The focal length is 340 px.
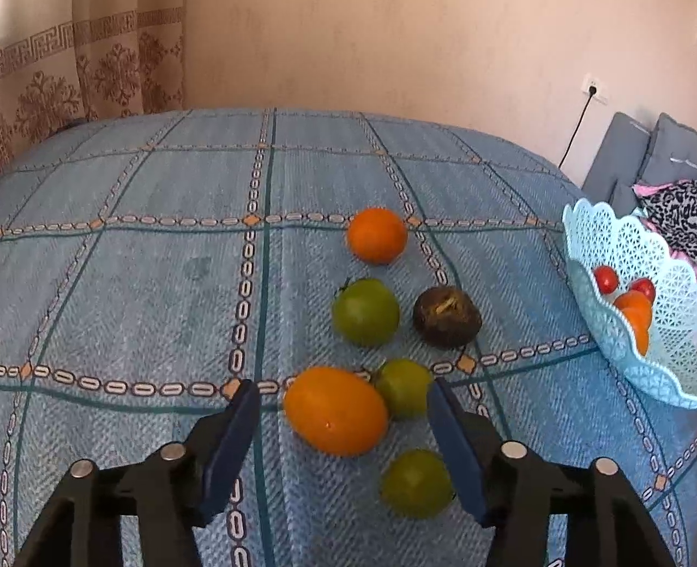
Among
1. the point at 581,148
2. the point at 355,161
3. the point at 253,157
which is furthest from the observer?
the point at 581,148

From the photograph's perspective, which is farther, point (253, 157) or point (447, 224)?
point (253, 157)

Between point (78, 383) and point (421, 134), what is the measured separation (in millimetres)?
458

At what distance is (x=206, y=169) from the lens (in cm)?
27.2

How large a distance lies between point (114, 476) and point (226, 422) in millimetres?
36

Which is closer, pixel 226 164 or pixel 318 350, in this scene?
pixel 318 350

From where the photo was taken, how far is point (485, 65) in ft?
3.00

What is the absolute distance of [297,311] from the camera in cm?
18.6

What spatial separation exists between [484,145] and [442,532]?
471 mm

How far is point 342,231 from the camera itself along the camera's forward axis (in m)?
0.24

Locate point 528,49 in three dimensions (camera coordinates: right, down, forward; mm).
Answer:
(643, -845, 856)

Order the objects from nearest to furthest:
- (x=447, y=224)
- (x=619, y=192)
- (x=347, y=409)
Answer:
(x=347, y=409)
(x=447, y=224)
(x=619, y=192)

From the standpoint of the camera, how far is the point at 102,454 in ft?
0.35

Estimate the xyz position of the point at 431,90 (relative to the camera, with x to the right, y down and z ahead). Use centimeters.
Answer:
(28.5, -66.1, 98.9)

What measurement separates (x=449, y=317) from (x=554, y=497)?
124mm

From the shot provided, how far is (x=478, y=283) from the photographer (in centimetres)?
22.5

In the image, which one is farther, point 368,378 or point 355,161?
point 355,161

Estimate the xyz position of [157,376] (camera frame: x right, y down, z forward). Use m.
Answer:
(-0.095, 0.045, 0.143)

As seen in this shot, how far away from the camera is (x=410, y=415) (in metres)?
0.14

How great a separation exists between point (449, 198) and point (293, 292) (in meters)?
0.18

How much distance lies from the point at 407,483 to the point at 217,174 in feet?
0.89

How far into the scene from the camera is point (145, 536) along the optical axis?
0.04 meters

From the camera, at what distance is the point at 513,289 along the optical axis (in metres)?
0.23
